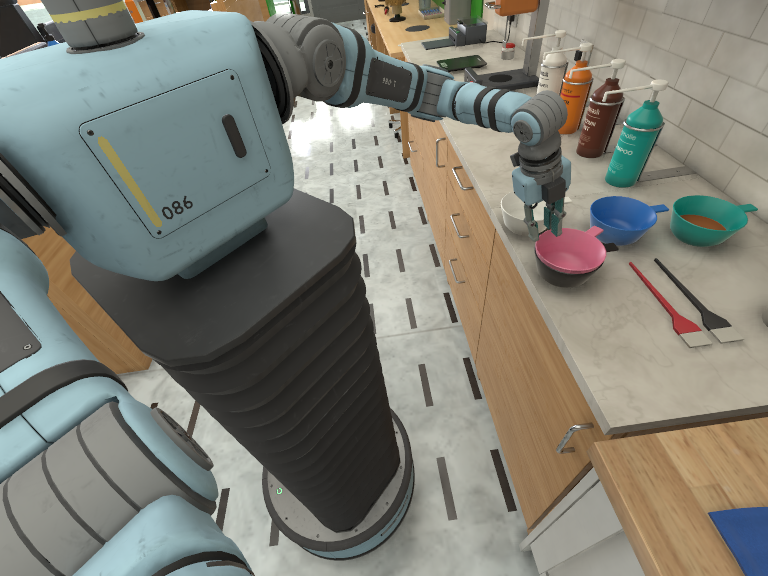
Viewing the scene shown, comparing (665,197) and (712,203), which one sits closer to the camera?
(712,203)

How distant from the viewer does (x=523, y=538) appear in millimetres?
1204

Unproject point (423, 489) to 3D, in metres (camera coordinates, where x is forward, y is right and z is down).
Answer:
(1.335, 0.145, 0.742)

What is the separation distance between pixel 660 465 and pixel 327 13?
8636 millimetres

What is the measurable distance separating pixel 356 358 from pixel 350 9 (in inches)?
330.42

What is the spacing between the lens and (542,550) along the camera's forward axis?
96.4cm

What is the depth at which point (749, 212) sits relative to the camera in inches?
33.84

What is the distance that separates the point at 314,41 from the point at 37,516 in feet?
1.610

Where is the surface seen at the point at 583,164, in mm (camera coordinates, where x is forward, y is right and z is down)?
(1076, 592, -366)

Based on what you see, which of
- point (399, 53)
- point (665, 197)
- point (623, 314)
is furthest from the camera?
point (399, 53)

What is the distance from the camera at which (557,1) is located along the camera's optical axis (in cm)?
151.0

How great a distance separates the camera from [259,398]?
0.483m

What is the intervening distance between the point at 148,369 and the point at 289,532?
48.33 inches

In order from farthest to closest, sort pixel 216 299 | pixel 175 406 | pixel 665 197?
pixel 175 406 > pixel 665 197 > pixel 216 299

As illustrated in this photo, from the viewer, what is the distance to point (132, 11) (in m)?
2.196

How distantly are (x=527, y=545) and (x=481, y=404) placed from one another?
20.58 inches

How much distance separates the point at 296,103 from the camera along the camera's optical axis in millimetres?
4259

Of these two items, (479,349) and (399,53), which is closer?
(479,349)

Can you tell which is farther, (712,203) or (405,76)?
(712,203)

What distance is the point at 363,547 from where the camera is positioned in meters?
1.098

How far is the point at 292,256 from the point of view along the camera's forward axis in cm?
48.4

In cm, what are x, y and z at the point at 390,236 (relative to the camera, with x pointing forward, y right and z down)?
(237.3, 4.3, -33.7)

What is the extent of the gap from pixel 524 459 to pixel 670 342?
0.593 m
